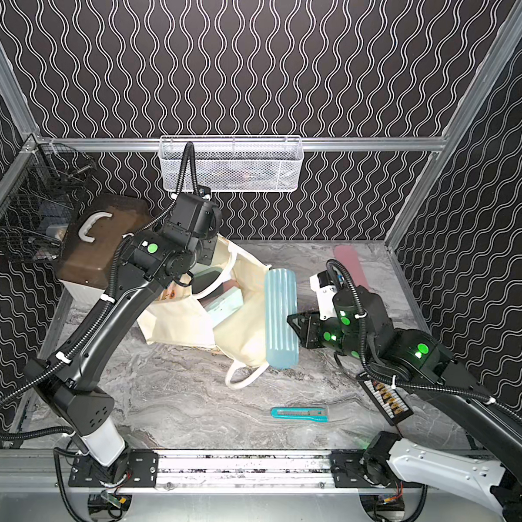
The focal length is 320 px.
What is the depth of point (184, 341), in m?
0.803
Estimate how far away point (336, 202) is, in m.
1.140
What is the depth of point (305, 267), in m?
1.165
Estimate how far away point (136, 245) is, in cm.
48.0
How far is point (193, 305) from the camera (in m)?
0.692
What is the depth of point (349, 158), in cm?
101.2
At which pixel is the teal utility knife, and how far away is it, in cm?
(314, 413), 83.4 cm
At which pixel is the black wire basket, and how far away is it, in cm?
(52, 178), 100.4 cm
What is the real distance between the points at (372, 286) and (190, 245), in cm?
80.6
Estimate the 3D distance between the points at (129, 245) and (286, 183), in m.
0.585
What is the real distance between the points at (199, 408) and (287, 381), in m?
0.251
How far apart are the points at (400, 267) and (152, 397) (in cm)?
99.2
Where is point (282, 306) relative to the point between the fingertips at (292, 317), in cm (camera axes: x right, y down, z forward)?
-1.8, -2.2, 1.1
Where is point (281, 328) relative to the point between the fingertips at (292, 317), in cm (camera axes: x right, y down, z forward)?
-2.1, 2.4, 0.8
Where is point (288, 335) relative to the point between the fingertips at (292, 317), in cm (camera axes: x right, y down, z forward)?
-0.8, 3.7, -0.3
